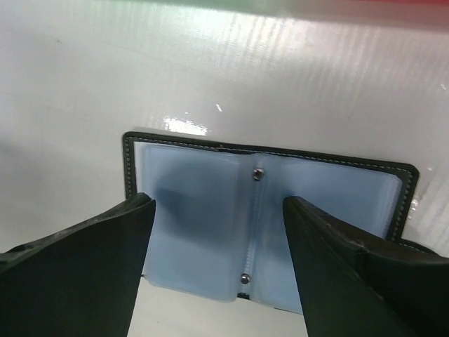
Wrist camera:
Does the card holder at pixel (219,245) lie closer than 6cm to the tips of the claw? Format: JSON
=> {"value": true}
